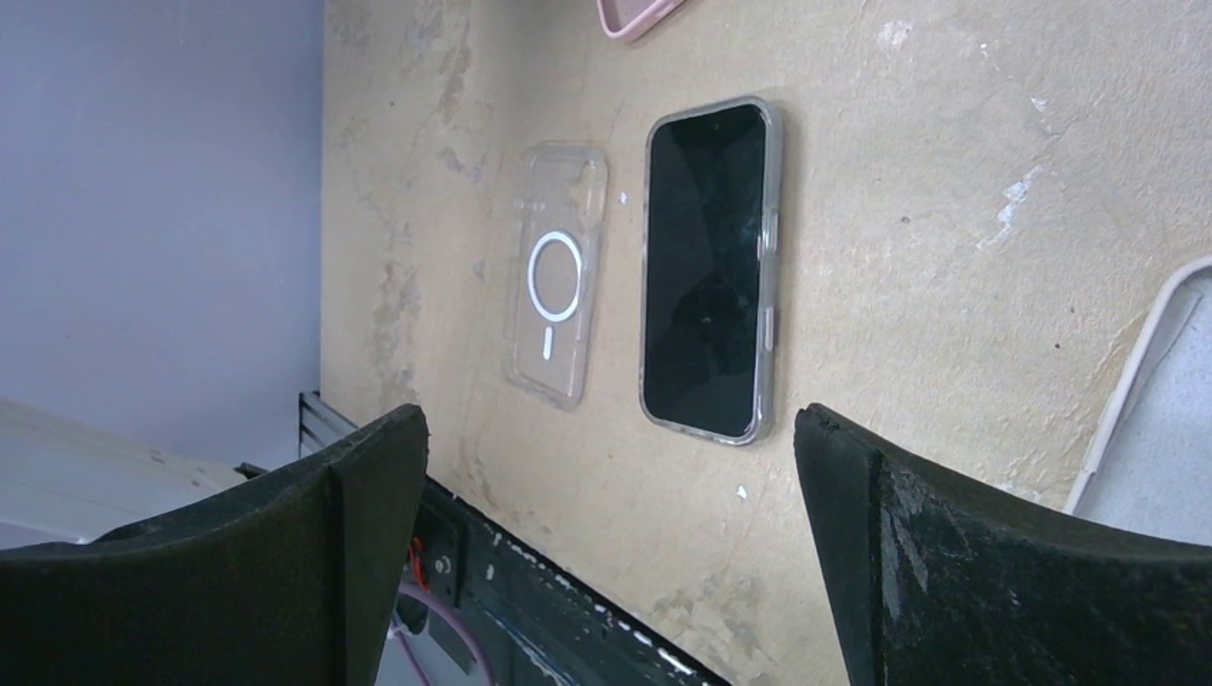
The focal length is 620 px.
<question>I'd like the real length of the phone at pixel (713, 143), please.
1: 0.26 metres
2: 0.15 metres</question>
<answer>2</answer>
